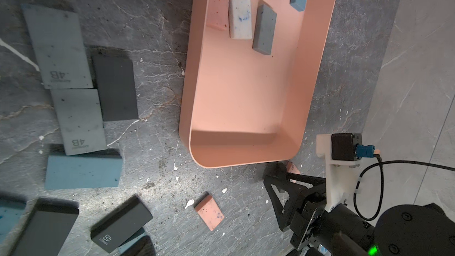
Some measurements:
Q1. Across the image, toward the shallow salmon-pink plastic storage box seen at (248, 91), which way does the blue eraser seen at (82, 170) need to go? Left or right?
A1. right

Q2. Say the robot moves its gripper 11 centimetres forward in the direction it's pointing. Would the fingertips end up past where they'd be level with the blue eraser seen at (82, 170)?
A2. yep

Q3. If the gripper were moved 25 centimetres forward, would its fingertips pass beyond the shallow salmon-pink plastic storage box seen at (248, 91)?
A3. yep

Q4. Must the gripper travel right to line up horizontally with the grey eraser seen at (267, 17), which stays where it is?
A4. yep

Q5. Is the gap between the gripper fingertips and the small white eraser seen at (240, 7) at most 40 centimetres, measured in a straight line?
A5. yep

Q6. Depth relative to the camera, the blue eraser seen at (82, 170) vs the grey eraser seen at (267, 17): closer or farther?
A6. closer

Q7. With respect to the image's vertical axis, is the blue eraser seen at (82, 170) displaced down or up from the shallow salmon-pink plastic storage box seen at (248, 91)?
A7. down

Q8. Toward the shallow salmon-pink plastic storage box seen at (248, 91), does the grey eraser seen at (267, 17) need to move up or down in the image?
A8. down

